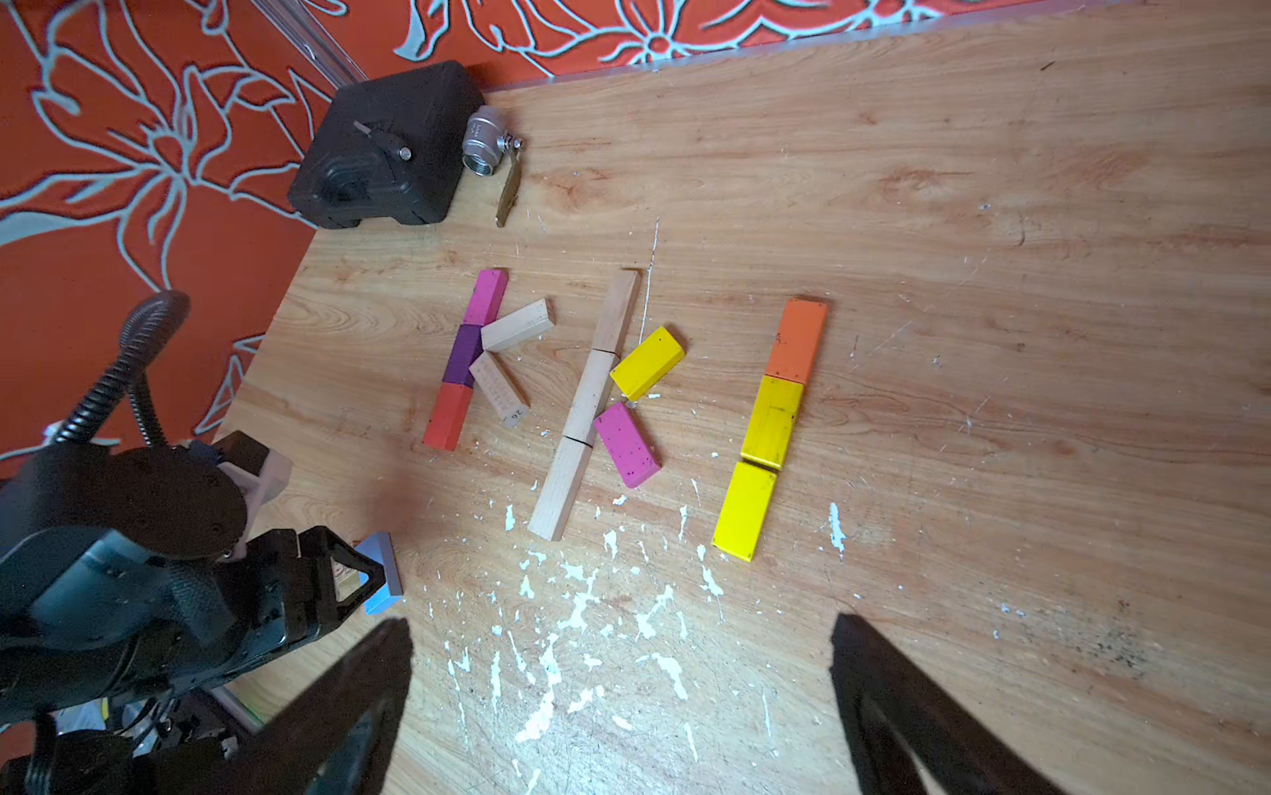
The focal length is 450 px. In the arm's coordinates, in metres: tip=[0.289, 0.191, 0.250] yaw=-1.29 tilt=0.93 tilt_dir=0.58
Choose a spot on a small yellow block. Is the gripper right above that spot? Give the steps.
Small yellow block: pixel (739, 525)
Going straight down, the gripper lands at: (755, 612)
Offset right in the image ≈ -0.003 m
Offset up in the image ≈ 0.051 m
Image right, in the arm's axes = (cos(yaw), sin(yaw)) = (cos(-1.29), sin(-1.29)) = (0.277, -0.961)
Image up, in the arm's axes = (-sin(yaw), cos(yaw)) = (0.961, 0.277)
Move = offset right * image right + offset up * image up = -0.003 * (0.277, -0.961) + 0.051 * (0.961, 0.277) = (0.048, 0.017) m
New position = tip + move = (0.289, 0.191) + (0.048, 0.017) = (0.337, 0.208) m
Distance to move = sqrt(0.048^2 + 0.017^2) = 0.051 m
Lined up (within 0.02 m)? 0.051 >= 0.02, so no
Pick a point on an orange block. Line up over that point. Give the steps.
Orange block: pixel (792, 357)
Going straight down, the gripper lands at: (755, 612)
Offset right in the image ≈ 0.046 m
Offset up in the image ≈ 0.160 m
Image right, in the arm's axes = (cos(yaw), sin(yaw)) = (cos(-1.29), sin(-1.29)) = (0.277, -0.961)
Image up, in the arm's axes = (-sin(yaw), cos(yaw)) = (0.961, 0.277)
Move = offset right * image right + offset up * image up = 0.046 * (0.277, -0.961) + 0.160 * (0.961, 0.277) = (0.167, 0.000) m
New position = tip + move = (0.289, 0.191) + (0.167, 0.000) = (0.456, 0.191) m
Distance to move = sqrt(0.167^2 + 0.000^2) = 0.167 m
Lined up to begin with (within 0.02 m)? 0.167 >= 0.02, so no
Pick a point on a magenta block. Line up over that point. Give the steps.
Magenta block: pixel (637, 465)
Going straight down, the gripper lands at: (755, 612)
Offset right in the image ≈ -0.075 m
Offset up in the image ≈ 0.096 m
Image right, in the arm's axes = (cos(yaw), sin(yaw)) = (cos(-1.29), sin(-1.29)) = (0.277, -0.961)
Image up, in the arm's axes = (-sin(yaw), cos(yaw)) = (0.961, 0.277)
Move = offset right * image right + offset up * image up = -0.075 * (0.277, -0.961) + 0.096 * (0.961, 0.277) = (0.071, 0.099) m
New position = tip + move = (0.289, 0.191) + (0.071, 0.099) = (0.360, 0.290) m
Distance to move = sqrt(0.071^2 + 0.099^2) = 0.122 m
Lined up to begin with (within 0.02 m)? 0.122 >= 0.02, so no
